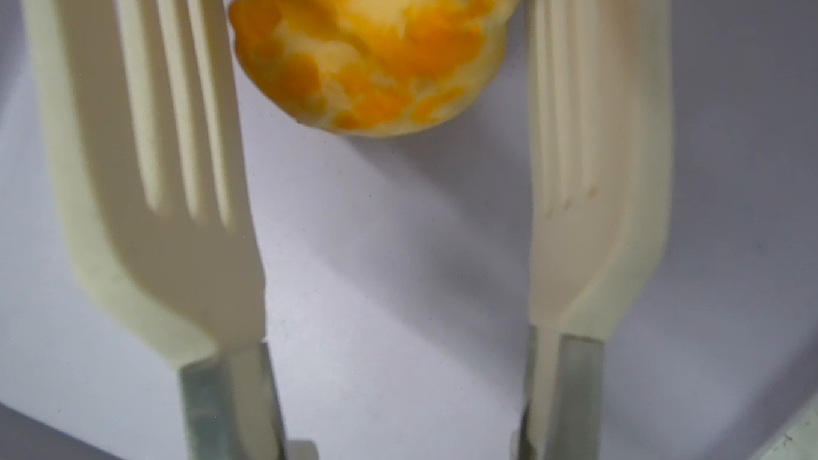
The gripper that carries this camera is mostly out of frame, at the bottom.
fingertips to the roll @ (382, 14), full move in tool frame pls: 0.7 cm to the left; 8.7 cm up; 2.1 cm forward
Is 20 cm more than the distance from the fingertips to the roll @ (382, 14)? yes
